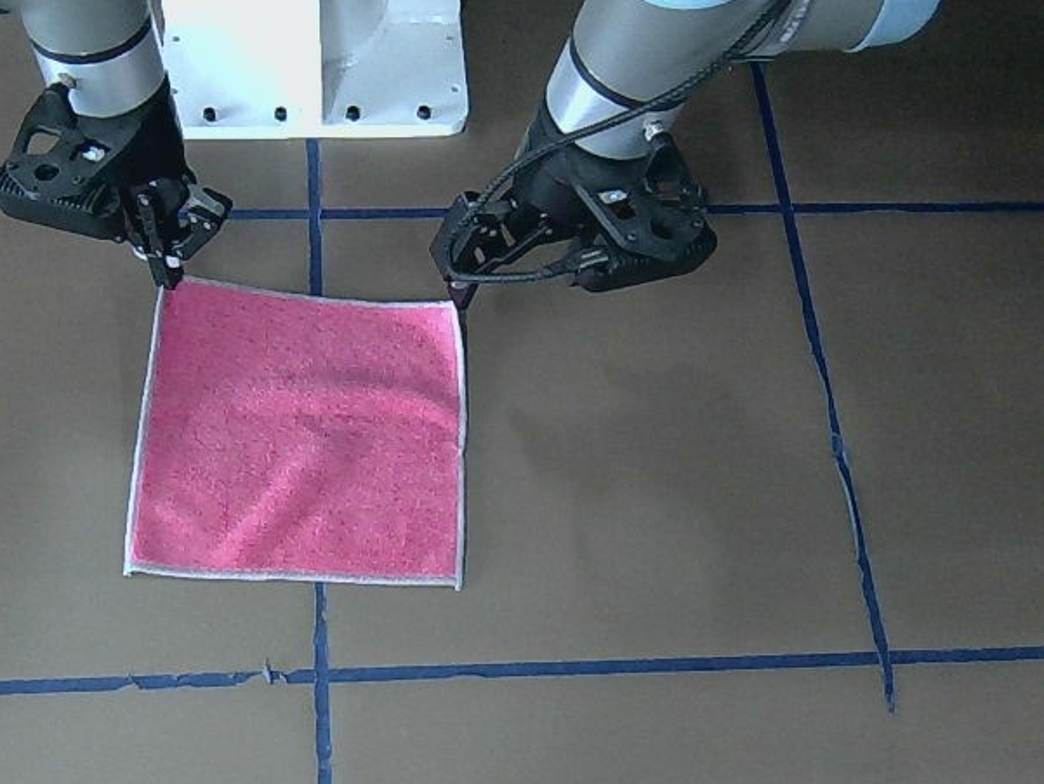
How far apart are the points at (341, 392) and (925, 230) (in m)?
0.522
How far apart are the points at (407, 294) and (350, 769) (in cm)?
38.8
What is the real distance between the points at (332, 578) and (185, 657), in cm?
11.9
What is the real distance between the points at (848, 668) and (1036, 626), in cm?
15.0
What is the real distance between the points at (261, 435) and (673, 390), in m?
0.324
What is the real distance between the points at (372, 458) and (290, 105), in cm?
34.0
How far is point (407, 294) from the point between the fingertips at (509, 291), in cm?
13.6
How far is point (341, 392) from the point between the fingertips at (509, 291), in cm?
15.3
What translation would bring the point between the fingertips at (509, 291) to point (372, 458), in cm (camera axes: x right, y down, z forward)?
-9.9, 11.6, 4.4
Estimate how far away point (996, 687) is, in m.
0.853
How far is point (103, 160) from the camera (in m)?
0.743
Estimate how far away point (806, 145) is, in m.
1.058
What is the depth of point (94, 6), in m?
0.673
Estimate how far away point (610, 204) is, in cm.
68.5
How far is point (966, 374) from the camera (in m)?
0.962
